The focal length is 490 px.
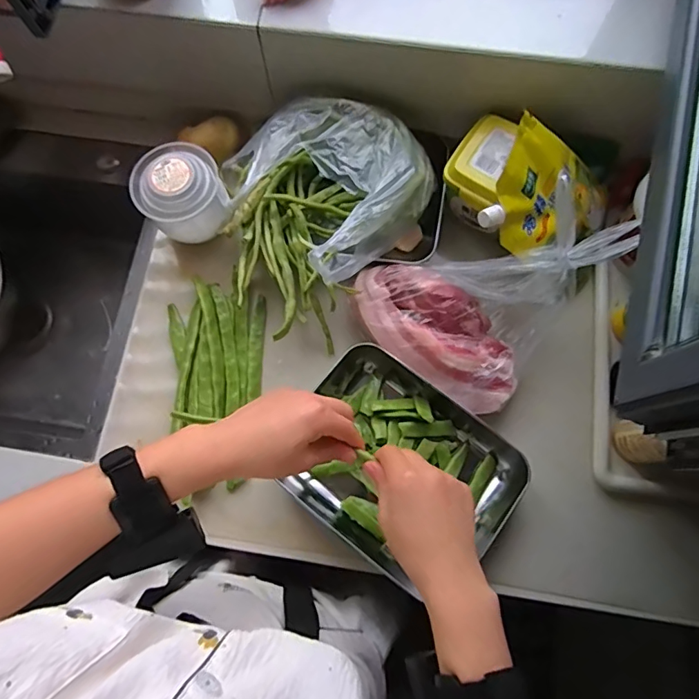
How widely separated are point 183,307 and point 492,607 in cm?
52.2

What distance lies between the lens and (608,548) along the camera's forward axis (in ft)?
1.868

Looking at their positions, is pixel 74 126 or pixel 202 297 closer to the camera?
pixel 202 297

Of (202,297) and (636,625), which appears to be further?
(636,625)

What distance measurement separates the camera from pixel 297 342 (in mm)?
624

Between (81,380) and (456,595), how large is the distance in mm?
757

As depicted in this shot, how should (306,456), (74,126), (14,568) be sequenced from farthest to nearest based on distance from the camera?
(74,126), (306,456), (14,568)

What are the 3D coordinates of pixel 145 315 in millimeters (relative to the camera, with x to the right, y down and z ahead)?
(-275, -46, 657)

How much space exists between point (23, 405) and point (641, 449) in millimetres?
934

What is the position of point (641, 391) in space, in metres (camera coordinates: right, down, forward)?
(0.216, 0.031, 0.361)

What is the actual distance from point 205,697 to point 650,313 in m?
0.402

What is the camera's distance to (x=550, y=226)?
0.576 m

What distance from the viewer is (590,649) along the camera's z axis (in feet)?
3.790

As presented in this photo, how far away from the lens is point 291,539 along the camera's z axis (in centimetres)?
58.8

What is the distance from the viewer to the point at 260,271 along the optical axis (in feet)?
2.192

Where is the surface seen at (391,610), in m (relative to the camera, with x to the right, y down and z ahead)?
(0.051, 0.317, 0.591)

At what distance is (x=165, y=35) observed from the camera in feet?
1.957

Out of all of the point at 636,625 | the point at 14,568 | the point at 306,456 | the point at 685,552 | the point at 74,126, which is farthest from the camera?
the point at 636,625

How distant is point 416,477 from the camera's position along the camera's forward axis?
383 mm

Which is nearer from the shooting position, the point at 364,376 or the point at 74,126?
the point at 364,376

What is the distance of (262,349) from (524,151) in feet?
1.279

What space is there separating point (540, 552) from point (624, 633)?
78.4 centimetres

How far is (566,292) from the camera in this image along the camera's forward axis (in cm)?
55.9
